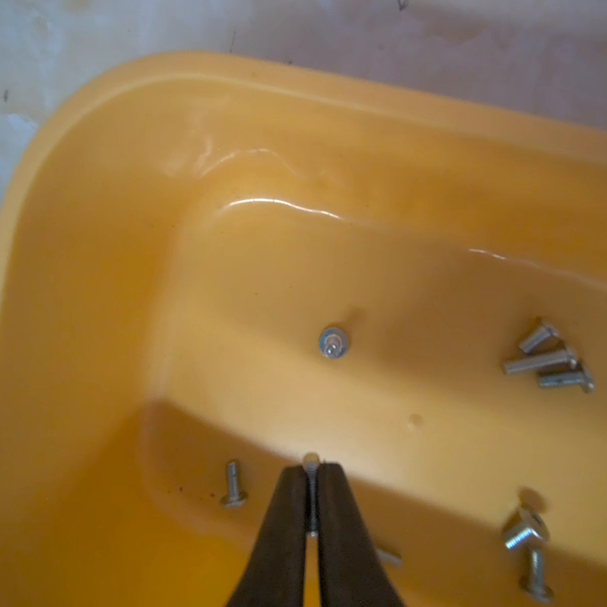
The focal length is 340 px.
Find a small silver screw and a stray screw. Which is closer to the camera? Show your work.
Small silver screw: pixel (235, 498), depth: about 14.4 cm
Stray screw: pixel (546, 332), depth: about 12.2 cm
Depths: 12.2 < 14.4
Answer: stray screw
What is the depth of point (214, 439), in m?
0.147
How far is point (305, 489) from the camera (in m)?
0.083
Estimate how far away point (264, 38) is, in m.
0.138
